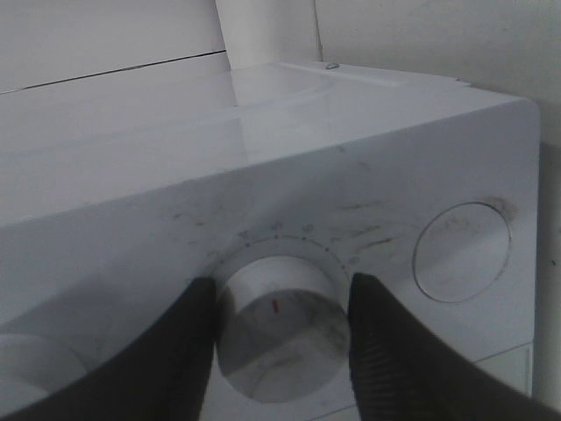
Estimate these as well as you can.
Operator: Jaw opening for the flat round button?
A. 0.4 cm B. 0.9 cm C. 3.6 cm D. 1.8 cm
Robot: C. 3.6 cm
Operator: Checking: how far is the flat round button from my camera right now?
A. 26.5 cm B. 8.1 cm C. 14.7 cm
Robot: C. 14.7 cm
